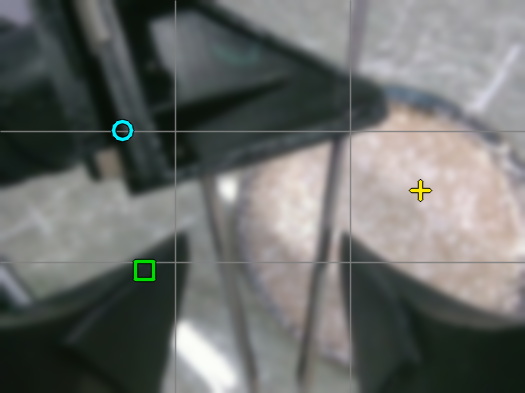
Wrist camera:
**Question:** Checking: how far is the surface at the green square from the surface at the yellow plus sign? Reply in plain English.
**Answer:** The real-world distance between the surface at the green square and the surface at the yellow plus sign is approximately 30.5 centimeters.

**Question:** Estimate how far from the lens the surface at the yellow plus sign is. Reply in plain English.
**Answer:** The surface at the yellow plus sign is at a depth of 34.9 centimeters.

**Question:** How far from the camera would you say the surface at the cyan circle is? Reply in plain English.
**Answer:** The distance between the lens and the surface at the cyan circle is 12.3 centimeters.

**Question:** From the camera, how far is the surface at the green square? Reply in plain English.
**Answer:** The depth of the surface at the green square is 10.5 centimeters.

